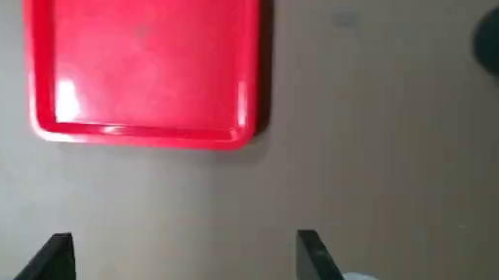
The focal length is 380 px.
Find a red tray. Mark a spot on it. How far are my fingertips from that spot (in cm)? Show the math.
Where the fingertips would meet: at (188, 234), depth ≈ 15.6 cm
Red tray: at (145, 46), depth ≈ 54.8 cm
Forward = object depth − fingertip depth = 54.8 − 15.6 = 39.2 cm
Right of the fingertips ≈ -8.5 cm
Down from the fingertips ≈ -13.6 cm
Straight-line distance = √(forward² + right² + down²) = √(39.2² + (-8.5)² + (-13.6)²) = 42.4 cm
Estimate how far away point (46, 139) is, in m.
0.562
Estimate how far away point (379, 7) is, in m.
0.498
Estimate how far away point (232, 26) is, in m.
0.527
